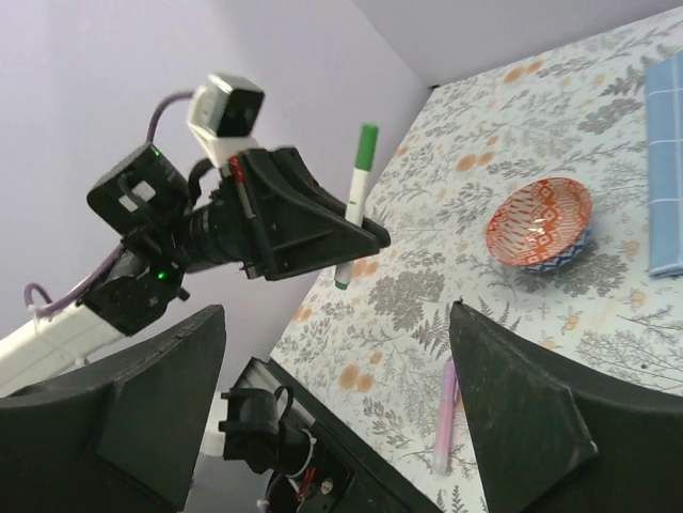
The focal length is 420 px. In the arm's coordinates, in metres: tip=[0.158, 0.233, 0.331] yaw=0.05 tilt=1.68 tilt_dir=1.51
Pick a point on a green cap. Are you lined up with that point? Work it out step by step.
Green cap: pixel (368, 133)
Where the gripper would land, going straight down: below the picture
Offset right in the picture ≈ 0.011 m
Offset up in the picture ≈ 0.160 m
Picture right, in the arm's axes = (cos(yaw), sin(yaw)) = (cos(0.05), sin(0.05)) = (0.999, 0.050)
Picture up, in the arm's axes = (-sin(yaw), cos(yaw)) = (-0.050, 0.999)
Move = offset right · picture right + offset up · picture up = 0.011 · (0.999, 0.050) + 0.160 · (-0.050, 0.999) = (0.003, 0.160) m
New position = tip + move = (0.158, 0.233) + (0.003, 0.160) = (0.161, 0.393) m
Length of the move = √(0.003² + 0.160²) = 0.160 m
Lined up (within 0.02 m)? 0.160 ≥ 0.02, so no
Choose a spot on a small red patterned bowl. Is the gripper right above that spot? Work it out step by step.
Small red patterned bowl: pixel (537, 232)
Where the gripper would land, going straight down: below the picture
Offset right in the picture ≈ 0.031 m
Offset up in the picture ≈ 0.304 m
Picture right, in the arm's axes = (cos(yaw), sin(yaw)) = (cos(0.05), sin(0.05)) = (0.999, 0.050)
Picture up, in the arm's axes = (-sin(yaw), cos(yaw)) = (-0.050, 0.999)
Move = offset right · picture right + offset up · picture up = 0.031 · (0.999, 0.050) + 0.304 · (-0.050, 0.999) = (0.016, 0.305) m
New position = tip + move = (0.158, 0.233) + (0.016, 0.305) = (0.174, 0.538) m
Length of the move = √(0.016² + 0.305²) = 0.305 m
Lined up (within 0.02 m)? 0.305 ≥ 0.02, so no
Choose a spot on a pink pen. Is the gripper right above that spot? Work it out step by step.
Pink pen: pixel (449, 392)
Where the gripper would land, going straight down: below the picture
Offset right in the picture ≈ -0.129 m
Offset up in the picture ≈ 0.158 m
Picture right, in the arm's axes = (cos(yaw), sin(yaw)) = (cos(0.05), sin(0.05)) = (0.999, 0.050)
Picture up, in the arm's axes = (-sin(yaw), cos(yaw)) = (-0.050, 0.999)
Move = offset right · picture right + offset up · picture up = -0.129 · (0.999, 0.050) + 0.158 · (-0.050, 0.999) = (-0.137, 0.151) m
New position = tip + move = (0.158, 0.233) + (-0.137, 0.151) = (0.021, 0.384) m
Length of the move = √((-0.137)² + 0.151²) = 0.204 m
Lined up (within 0.02 m)? 0.204 ≥ 0.02, so no
